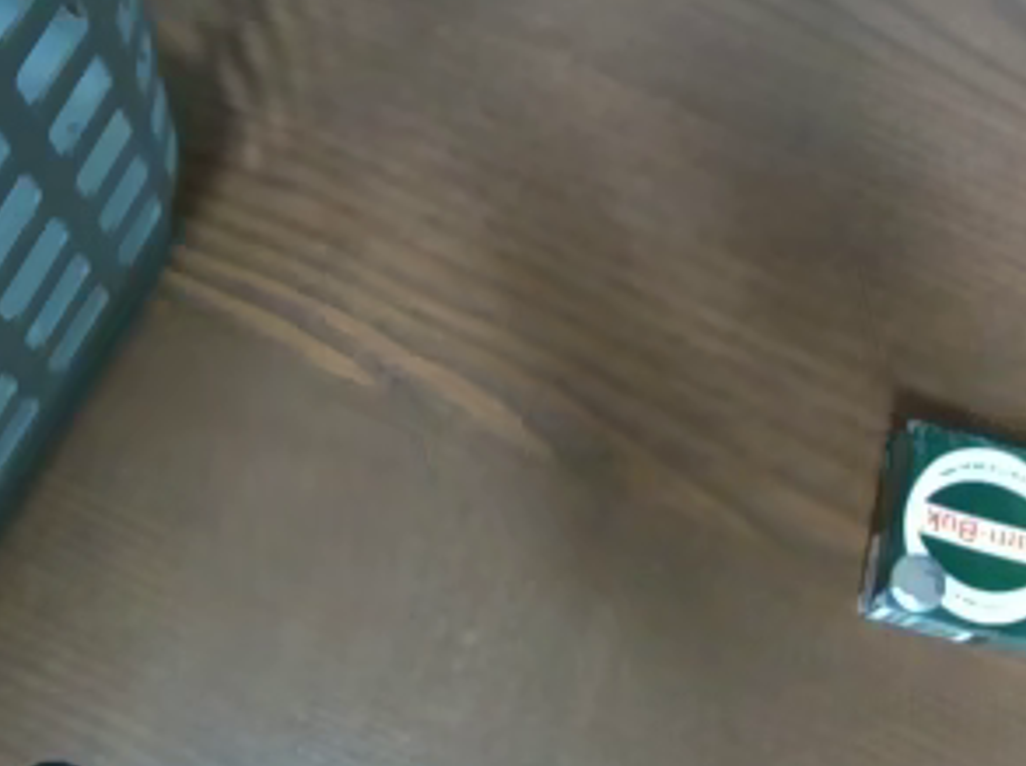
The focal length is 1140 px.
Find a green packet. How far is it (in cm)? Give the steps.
Pixel: (978, 519)
Endpoints: (960, 641), (998, 445)
Span in pixels = √((998 − 960)² + (641 − 445)²) = 200 px
Real span ≈ 6.3 cm
Depth = focal length × real span / span in pixels = 1140 × 6.3 / 200 = 35.9 cm
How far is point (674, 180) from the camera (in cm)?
41.2
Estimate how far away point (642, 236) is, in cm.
40.4
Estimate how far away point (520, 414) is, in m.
0.380
